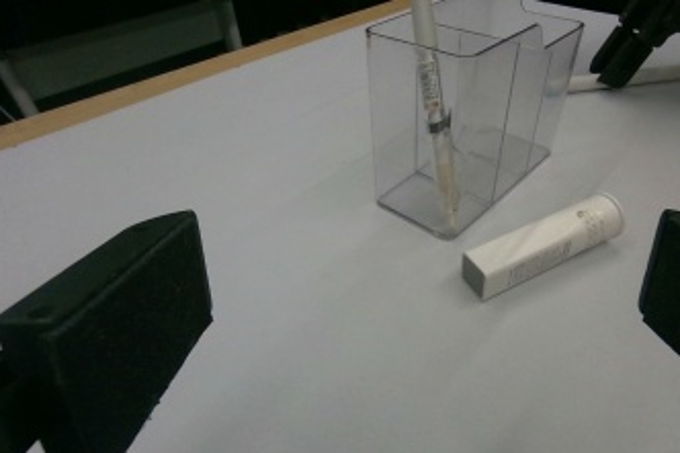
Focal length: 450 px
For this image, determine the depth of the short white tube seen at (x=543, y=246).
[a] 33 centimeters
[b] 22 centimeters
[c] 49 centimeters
b
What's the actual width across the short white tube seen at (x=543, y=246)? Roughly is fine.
2 centimeters
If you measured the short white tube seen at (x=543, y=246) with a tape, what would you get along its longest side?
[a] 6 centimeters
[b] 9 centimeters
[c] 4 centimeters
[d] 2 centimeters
b
